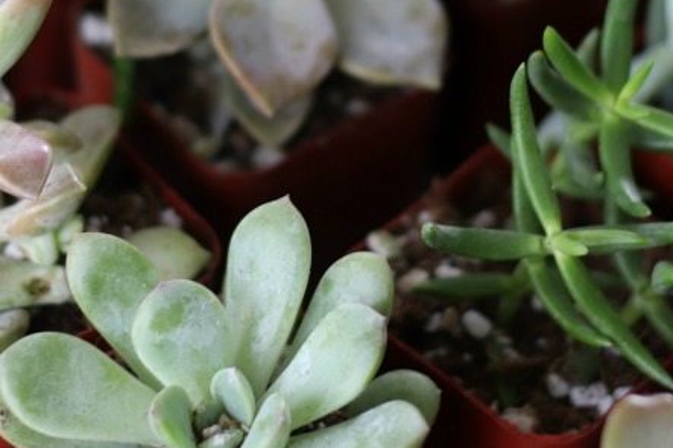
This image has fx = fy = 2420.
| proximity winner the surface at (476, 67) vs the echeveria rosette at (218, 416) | echeveria rosette at (218, 416) |
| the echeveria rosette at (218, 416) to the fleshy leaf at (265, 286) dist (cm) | 1.9 |
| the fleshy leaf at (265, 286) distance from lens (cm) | 34.1 |
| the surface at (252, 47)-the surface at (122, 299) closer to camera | surface at (122, 299) |
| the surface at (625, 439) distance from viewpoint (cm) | 30.4 |
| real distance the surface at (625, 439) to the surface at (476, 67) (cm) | 15.9 |
